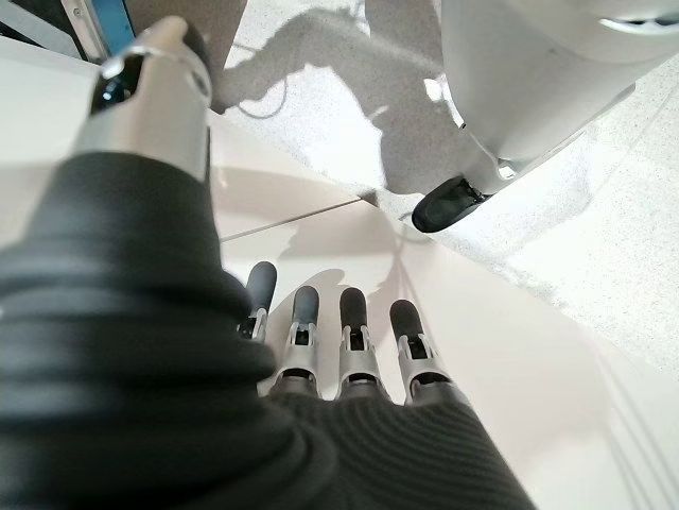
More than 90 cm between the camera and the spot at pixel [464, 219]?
No.

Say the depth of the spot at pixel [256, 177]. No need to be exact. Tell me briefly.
32 cm or so.

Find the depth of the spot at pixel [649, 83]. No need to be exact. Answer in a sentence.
That's 47 cm.

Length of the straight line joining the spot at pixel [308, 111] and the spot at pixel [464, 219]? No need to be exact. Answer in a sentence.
The distance is about 33 cm.

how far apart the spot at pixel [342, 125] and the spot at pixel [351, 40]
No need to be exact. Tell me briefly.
About 14 cm apart.

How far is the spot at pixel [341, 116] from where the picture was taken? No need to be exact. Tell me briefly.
Maybe 58 cm.

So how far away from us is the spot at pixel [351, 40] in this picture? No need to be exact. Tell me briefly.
Looks like 57 cm.

